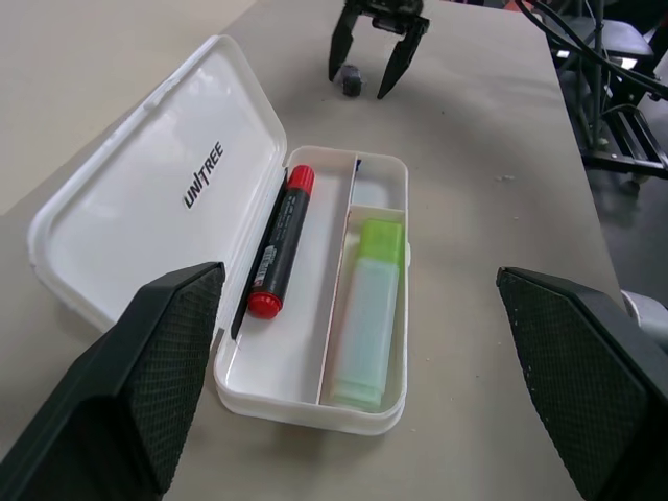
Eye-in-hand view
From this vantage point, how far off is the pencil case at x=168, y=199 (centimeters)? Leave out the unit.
18.2

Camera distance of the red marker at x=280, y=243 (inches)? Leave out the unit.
9.0

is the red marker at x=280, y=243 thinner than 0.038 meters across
Yes

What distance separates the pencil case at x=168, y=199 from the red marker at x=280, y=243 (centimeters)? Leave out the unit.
6.7

